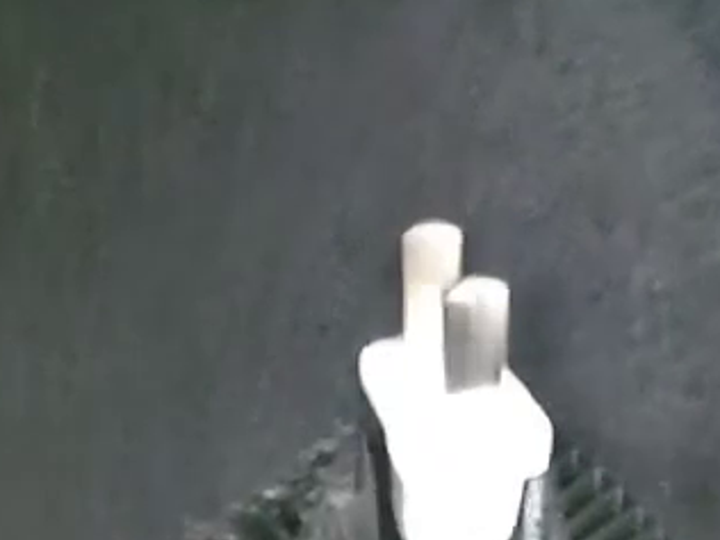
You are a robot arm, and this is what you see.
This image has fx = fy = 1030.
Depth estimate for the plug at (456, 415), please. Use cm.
10.8
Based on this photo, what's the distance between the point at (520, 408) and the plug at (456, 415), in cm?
0.7
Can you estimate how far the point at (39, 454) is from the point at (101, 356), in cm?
1.4
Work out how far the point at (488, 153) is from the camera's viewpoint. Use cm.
11.1
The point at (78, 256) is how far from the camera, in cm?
11.4
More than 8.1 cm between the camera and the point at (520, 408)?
Yes
